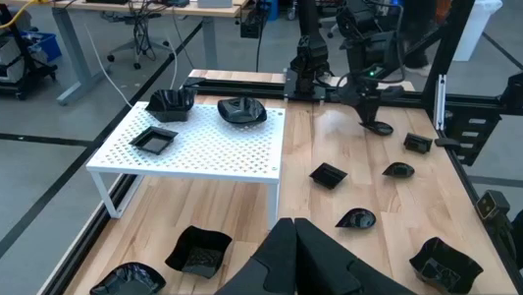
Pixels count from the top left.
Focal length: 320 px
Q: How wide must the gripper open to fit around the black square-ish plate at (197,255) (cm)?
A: 8.3 cm
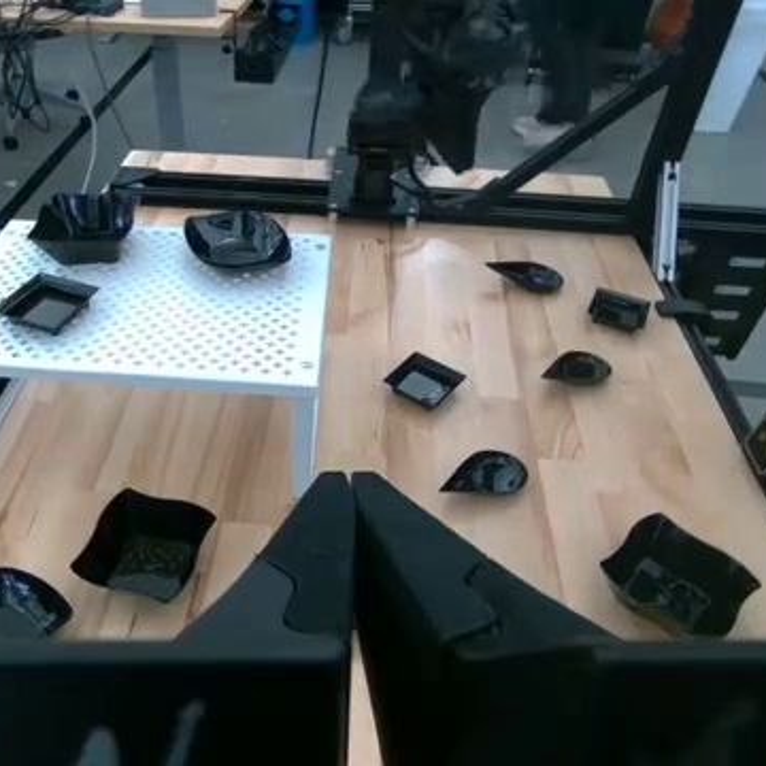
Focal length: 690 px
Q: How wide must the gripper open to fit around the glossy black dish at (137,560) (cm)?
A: 8.3 cm
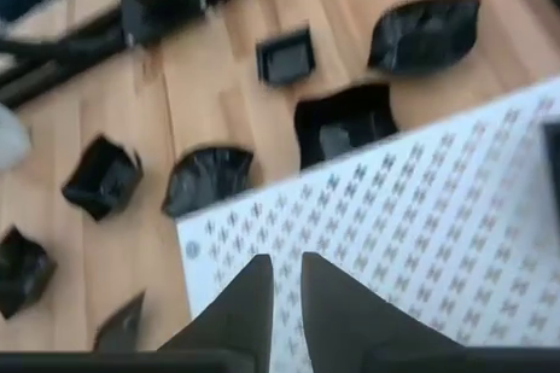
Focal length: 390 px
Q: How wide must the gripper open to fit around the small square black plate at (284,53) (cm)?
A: 5.9 cm
